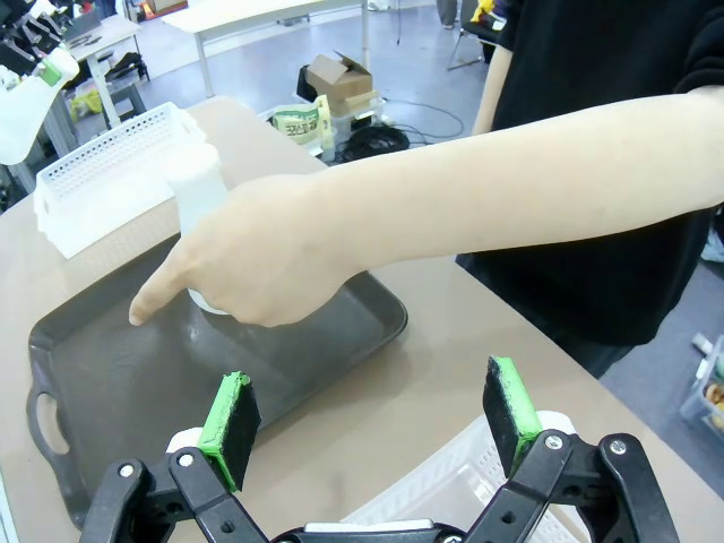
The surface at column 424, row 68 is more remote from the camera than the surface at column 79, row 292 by 255.4 cm.
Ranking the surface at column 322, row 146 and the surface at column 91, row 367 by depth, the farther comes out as the surface at column 322, row 146.
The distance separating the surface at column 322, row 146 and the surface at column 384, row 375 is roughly 182.3 cm.
